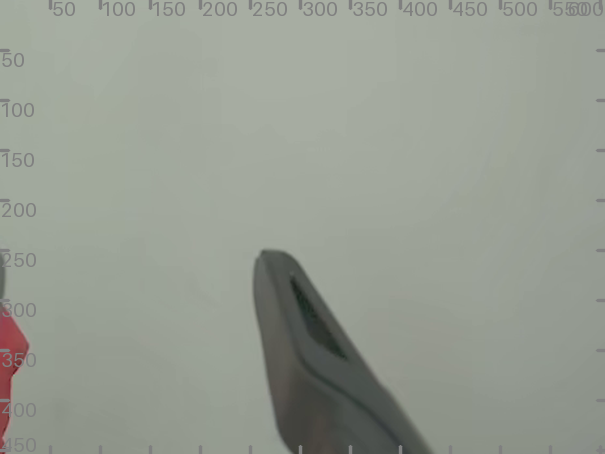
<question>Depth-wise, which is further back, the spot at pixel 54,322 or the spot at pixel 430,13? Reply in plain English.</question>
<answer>Probably the spot at pixel 54,322.</answer>
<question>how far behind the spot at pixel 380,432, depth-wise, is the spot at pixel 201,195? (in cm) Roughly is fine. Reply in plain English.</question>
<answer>Around 57 cm deeper.</answer>
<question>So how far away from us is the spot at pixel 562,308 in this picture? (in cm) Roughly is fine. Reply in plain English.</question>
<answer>Roughly 62 cm.</answer>
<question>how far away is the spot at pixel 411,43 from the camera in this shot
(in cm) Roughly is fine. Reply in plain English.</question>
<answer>I'd estimate 58 cm.</answer>
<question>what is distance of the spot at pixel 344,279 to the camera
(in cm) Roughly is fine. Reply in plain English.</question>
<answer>Depth: 65 cm.</answer>
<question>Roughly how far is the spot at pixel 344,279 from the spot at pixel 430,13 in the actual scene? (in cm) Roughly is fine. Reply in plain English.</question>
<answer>Just about 25 cm.</answer>
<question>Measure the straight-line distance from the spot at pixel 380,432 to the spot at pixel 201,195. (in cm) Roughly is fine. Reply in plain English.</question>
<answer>Roughly 59 cm.</answer>
